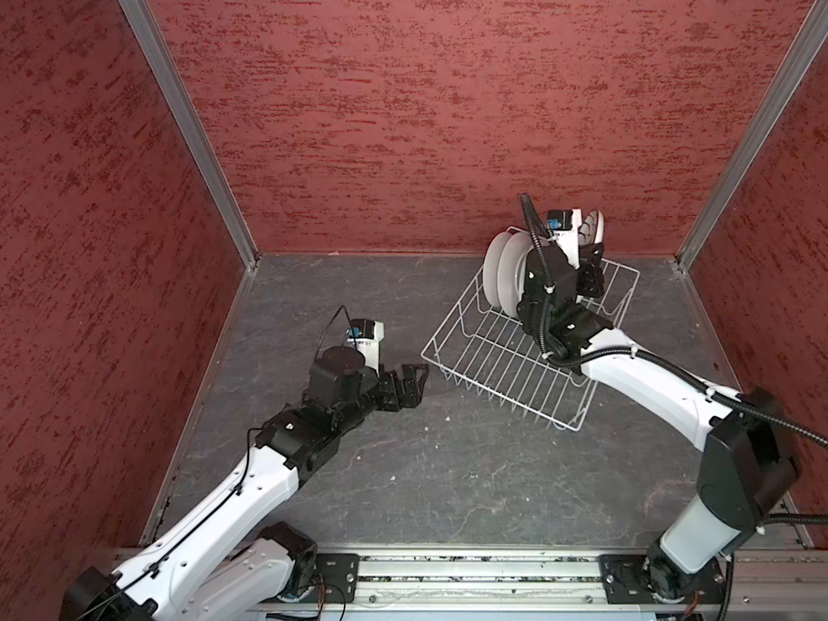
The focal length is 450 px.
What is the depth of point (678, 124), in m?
0.990
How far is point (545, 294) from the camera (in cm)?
59.3
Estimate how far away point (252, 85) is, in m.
0.926
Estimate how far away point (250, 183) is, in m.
1.113
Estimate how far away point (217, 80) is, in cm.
92.1
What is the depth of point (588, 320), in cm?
63.2
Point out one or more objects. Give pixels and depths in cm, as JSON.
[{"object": "aluminium mounting rail", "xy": [764, 578], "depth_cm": 77.4}]
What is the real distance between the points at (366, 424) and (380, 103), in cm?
66.5
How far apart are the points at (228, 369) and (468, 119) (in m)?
0.771
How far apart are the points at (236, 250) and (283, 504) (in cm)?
69.5
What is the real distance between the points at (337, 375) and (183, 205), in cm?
65.4
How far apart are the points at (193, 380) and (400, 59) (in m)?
0.813
